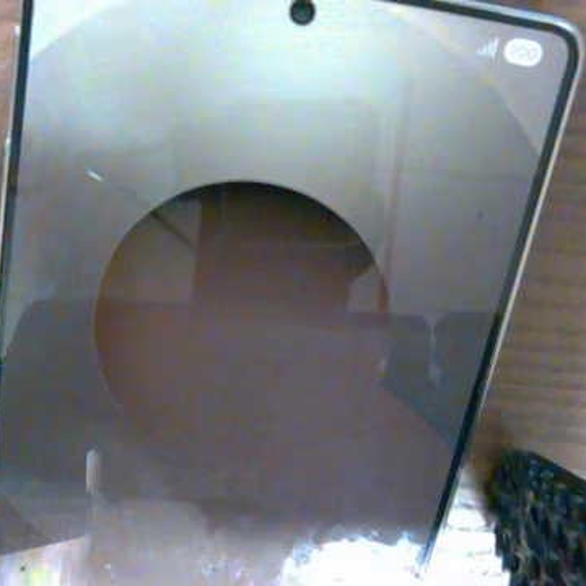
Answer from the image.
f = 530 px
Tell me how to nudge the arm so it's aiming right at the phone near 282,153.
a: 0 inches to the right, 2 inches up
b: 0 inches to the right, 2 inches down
a: 0 inches to the right, 2 inches up
